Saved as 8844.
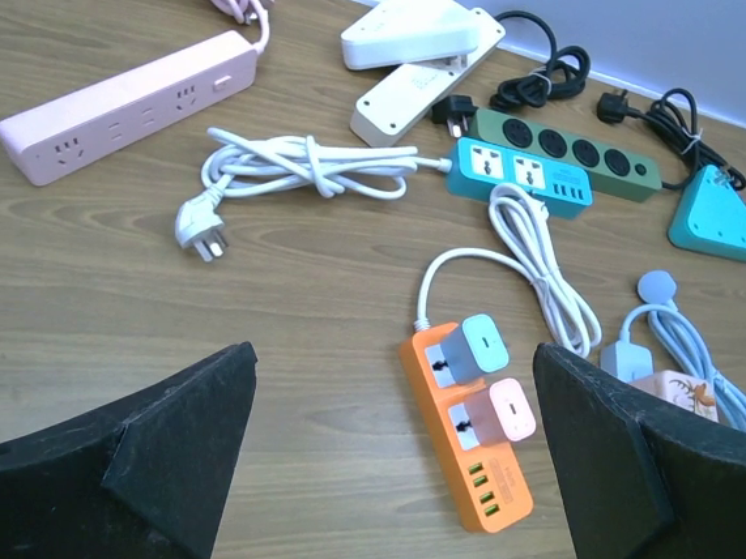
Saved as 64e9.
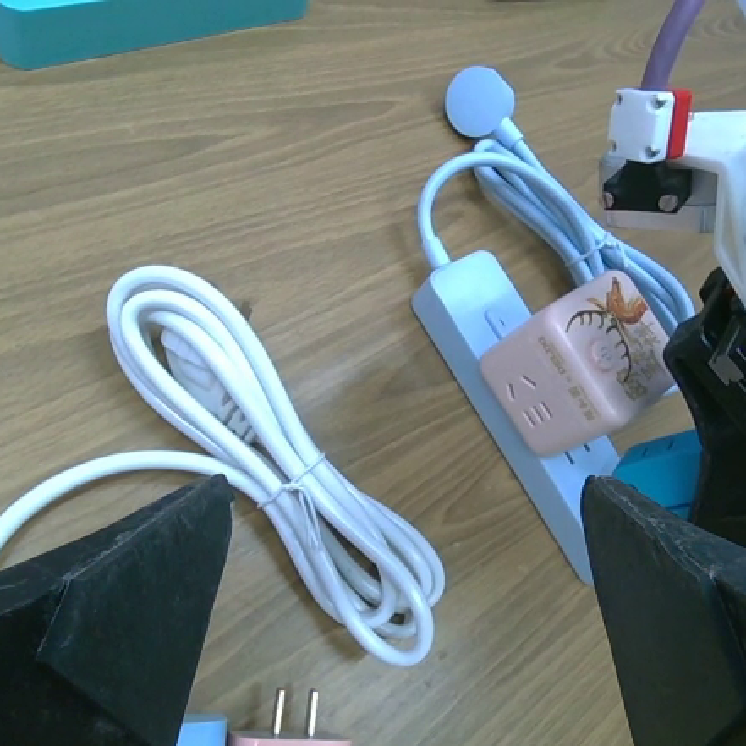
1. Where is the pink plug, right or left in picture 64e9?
right
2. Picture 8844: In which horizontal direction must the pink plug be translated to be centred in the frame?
left
